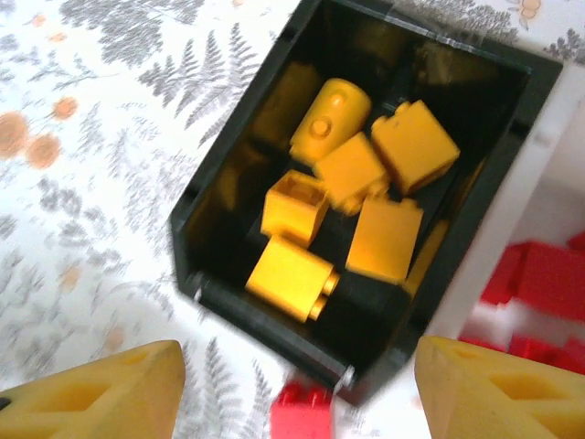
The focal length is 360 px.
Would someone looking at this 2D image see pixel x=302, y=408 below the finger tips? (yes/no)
Yes.
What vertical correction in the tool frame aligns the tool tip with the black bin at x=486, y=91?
Move the gripper 5.6 centimeters up.
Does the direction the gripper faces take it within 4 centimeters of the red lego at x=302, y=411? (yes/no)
no
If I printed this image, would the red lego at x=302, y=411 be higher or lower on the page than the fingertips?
The red lego at x=302, y=411 is lower in the image.
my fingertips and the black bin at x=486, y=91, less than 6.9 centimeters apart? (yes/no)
no
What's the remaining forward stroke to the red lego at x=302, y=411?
The red lego at x=302, y=411 is 5.5 centimeters ahead.
